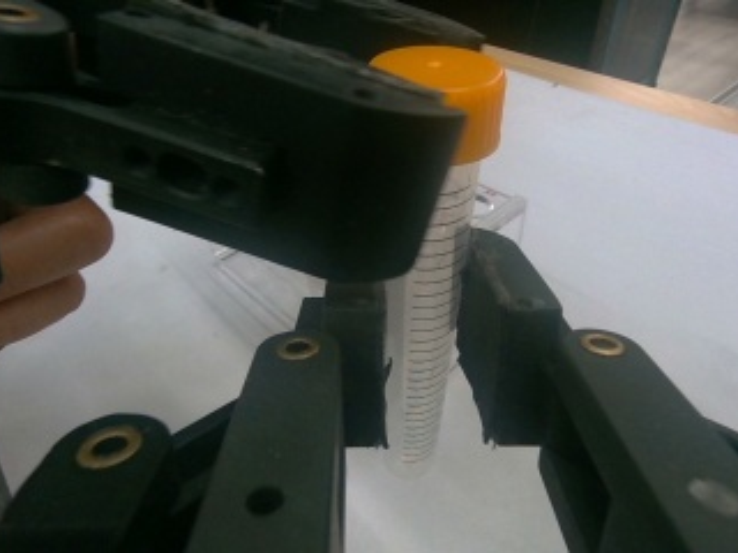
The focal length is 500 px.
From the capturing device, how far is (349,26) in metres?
0.101

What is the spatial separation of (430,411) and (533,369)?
3.9 cm

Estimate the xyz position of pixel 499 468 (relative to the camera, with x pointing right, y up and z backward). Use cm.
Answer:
(5.1, -7.6, -19.5)

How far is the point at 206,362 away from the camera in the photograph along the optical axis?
0.804 ft

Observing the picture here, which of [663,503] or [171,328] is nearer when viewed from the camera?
[663,503]

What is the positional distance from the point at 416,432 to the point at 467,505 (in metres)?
0.092

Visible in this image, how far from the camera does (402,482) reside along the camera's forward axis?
194mm

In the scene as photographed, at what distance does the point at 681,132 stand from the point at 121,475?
17.90 inches

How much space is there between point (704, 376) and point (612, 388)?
20.1cm

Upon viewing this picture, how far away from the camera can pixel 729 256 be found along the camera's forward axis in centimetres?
27.8

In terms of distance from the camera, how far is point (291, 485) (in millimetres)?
48

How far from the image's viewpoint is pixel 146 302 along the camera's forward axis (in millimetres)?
279

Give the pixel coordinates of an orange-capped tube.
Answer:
(439, 231)

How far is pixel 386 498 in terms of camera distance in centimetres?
18.9

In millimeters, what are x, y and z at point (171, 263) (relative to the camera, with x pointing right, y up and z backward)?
(-118, 8, -305)

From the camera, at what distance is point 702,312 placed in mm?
248

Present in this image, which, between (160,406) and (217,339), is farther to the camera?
(217,339)

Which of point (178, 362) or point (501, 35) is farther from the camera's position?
point (501, 35)
